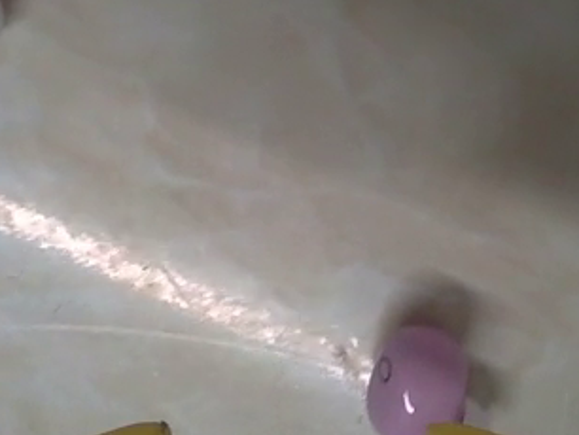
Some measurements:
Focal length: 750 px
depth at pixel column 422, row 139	11.9cm.
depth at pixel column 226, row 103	12.3cm.
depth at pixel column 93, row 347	14.7cm.
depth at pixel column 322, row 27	11.5cm.
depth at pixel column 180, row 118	12.5cm.
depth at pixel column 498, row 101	11.5cm.
